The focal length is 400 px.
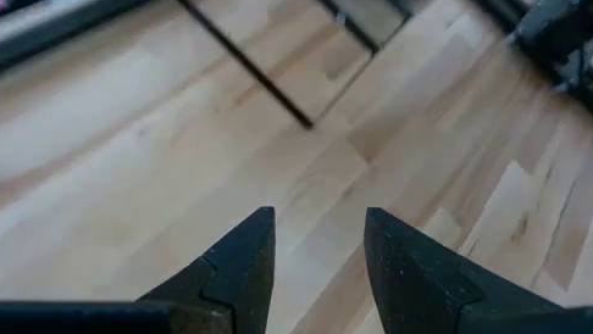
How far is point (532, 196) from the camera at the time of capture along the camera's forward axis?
0.499m

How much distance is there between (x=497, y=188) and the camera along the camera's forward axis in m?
0.482

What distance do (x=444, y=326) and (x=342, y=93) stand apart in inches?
15.80

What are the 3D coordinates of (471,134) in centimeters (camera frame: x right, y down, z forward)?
(22.1, -4.1, 50.1)

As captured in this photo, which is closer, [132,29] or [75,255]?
[75,255]

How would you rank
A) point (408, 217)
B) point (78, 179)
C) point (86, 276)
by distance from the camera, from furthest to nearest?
point (408, 217) > point (78, 179) > point (86, 276)

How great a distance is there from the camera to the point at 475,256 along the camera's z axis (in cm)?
43.1

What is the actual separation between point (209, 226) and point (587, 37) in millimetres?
588

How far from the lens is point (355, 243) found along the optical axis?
384 millimetres

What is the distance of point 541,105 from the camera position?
57.9cm

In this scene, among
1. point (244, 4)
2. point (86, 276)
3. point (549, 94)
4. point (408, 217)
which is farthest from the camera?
point (549, 94)

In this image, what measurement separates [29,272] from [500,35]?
0.670 metres

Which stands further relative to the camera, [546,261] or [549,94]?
[549,94]

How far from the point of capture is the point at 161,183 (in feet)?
1.105

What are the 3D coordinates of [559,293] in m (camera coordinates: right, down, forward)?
(0.299, 0.144, 0.454)

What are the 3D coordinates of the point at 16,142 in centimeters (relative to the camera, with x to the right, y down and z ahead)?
(-22.3, -2.0, 30.7)

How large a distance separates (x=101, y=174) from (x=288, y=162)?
167 mm

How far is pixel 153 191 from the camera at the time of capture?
13.06 inches

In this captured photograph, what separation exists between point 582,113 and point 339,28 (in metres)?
0.417

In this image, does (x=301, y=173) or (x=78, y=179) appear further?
(x=301, y=173)

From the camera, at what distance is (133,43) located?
0.376m

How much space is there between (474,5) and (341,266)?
0.488 m

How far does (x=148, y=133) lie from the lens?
0.349 meters
